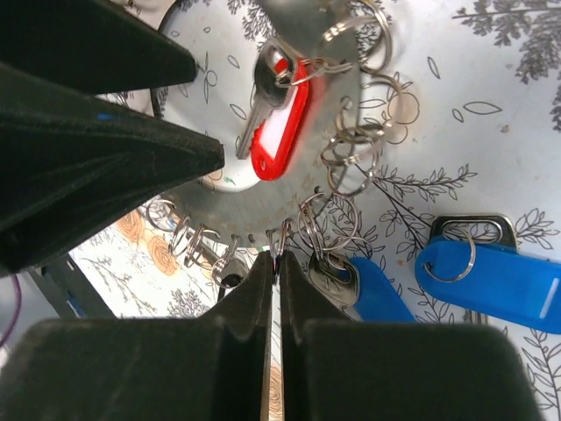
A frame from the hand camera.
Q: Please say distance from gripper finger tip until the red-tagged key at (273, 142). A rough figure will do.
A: Approximately 5 cm.
